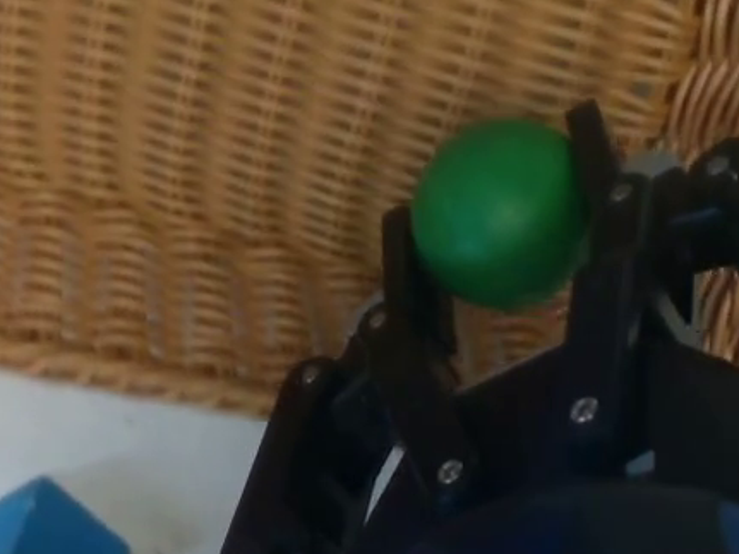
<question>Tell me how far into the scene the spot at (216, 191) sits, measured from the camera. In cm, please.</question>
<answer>Around 32.2 cm</answer>
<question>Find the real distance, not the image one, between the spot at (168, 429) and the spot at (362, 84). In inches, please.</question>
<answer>Around 6.3 in</answer>
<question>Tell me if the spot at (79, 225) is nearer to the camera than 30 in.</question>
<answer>Yes</answer>
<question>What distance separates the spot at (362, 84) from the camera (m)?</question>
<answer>Around 0.303 m</answer>
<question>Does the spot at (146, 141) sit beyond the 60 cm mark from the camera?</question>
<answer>No</answer>
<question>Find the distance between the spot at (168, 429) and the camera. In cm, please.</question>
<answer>Around 39.0 cm</answer>
